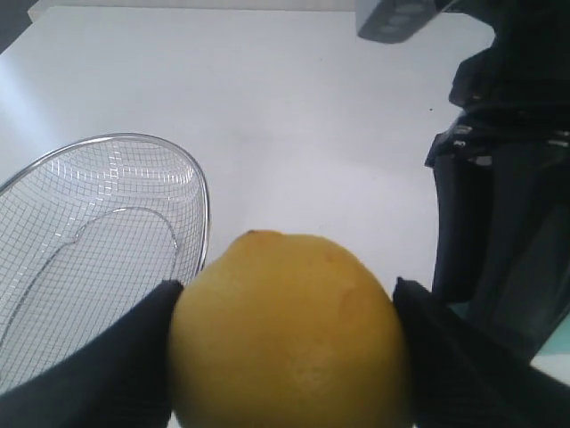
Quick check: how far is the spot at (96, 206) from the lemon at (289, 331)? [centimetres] 39.2 cm.
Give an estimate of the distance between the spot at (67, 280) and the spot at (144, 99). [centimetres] 26.2 cm.
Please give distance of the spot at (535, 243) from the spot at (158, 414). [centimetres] 11.5 cm.
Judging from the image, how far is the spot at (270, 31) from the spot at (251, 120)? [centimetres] 19.5 cm.
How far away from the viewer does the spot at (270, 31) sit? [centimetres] 64.4 cm.
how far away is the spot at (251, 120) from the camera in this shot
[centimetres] 52.0 cm.
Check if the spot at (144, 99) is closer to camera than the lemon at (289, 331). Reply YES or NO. NO.
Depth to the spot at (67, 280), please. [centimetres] 39.1 cm.
